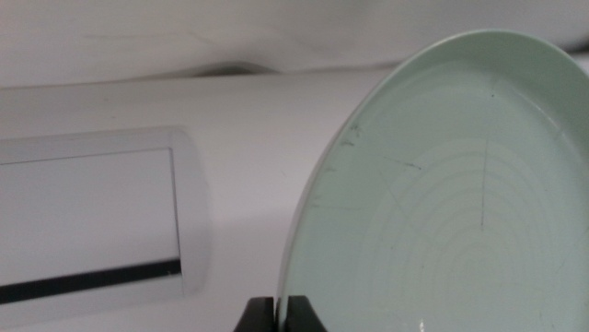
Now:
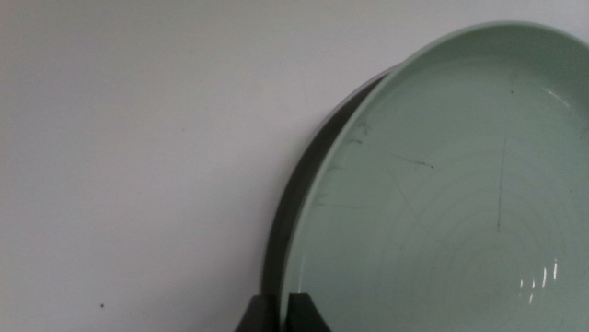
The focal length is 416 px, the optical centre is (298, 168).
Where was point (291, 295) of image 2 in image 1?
on the gripper
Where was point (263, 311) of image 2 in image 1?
on the gripper
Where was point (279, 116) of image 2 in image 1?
out of view
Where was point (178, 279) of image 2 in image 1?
out of view
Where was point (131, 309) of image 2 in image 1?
out of view
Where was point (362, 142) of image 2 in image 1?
moved
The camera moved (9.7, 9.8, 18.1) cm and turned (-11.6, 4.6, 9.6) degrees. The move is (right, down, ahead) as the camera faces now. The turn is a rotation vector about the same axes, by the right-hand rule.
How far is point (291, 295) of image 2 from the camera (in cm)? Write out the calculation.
In image 1: it moves with the camera, so can't triangulate
Depth by eye ≈ 9.7 cm
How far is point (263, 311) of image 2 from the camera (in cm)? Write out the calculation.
In image 1: it moves with the camera, so can't triangulate
Depth by eye ≈ 8.5 cm
